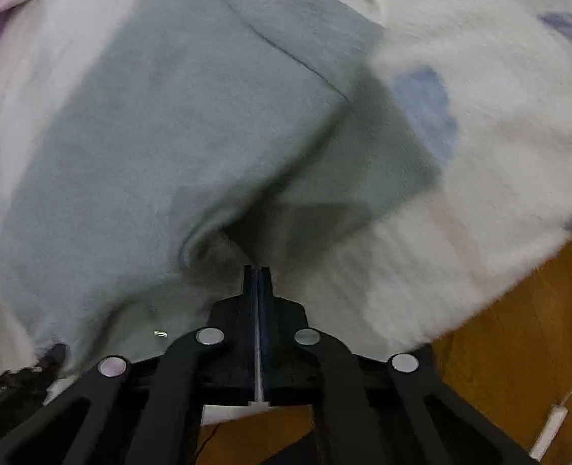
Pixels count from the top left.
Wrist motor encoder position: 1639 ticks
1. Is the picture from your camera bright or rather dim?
It's rather dim, with dark shadows around the gripper.
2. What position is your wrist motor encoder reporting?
My wrist motor encoder reads 1639 ticks.
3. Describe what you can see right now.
I see my dark gripper over a rumpled grey cloth, which lies on a pale fabric with bluish patches, with a brown wood-like surface showing at the lower right.
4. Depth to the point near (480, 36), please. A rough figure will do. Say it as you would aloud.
one hundred thirty-three millimetres
